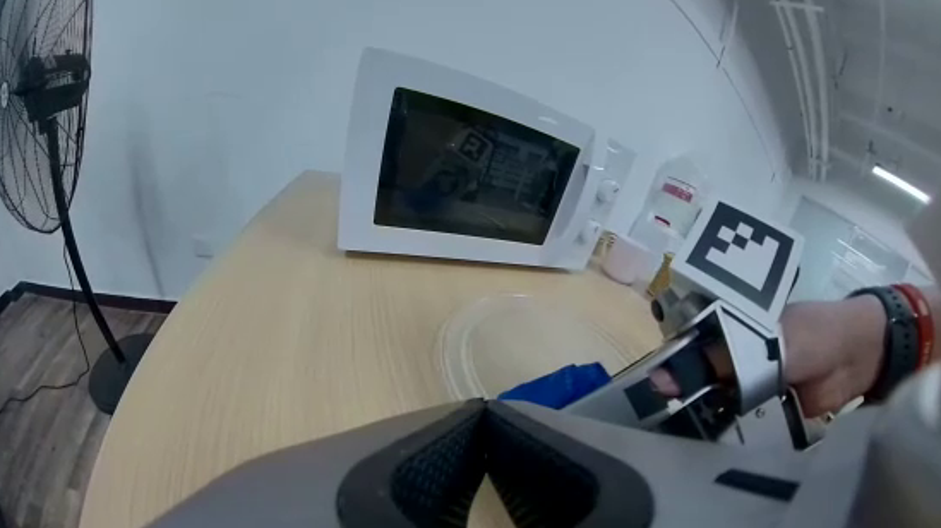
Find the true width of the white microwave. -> 24.2 centimeters
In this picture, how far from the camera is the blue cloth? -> 15.5 centimeters
